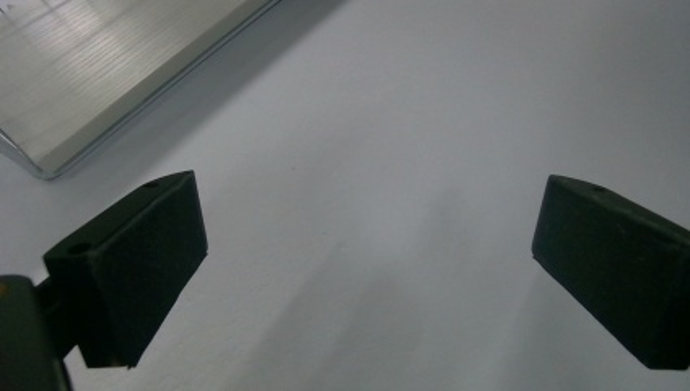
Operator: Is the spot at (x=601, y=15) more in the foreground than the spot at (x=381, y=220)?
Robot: No
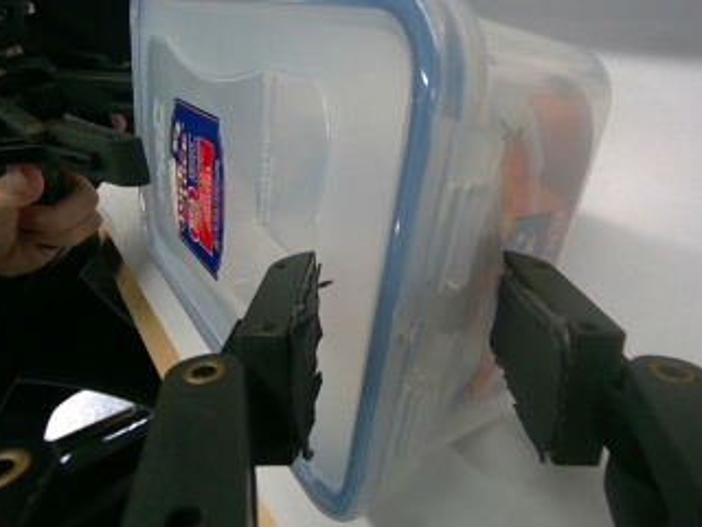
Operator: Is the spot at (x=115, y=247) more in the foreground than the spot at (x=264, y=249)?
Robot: No
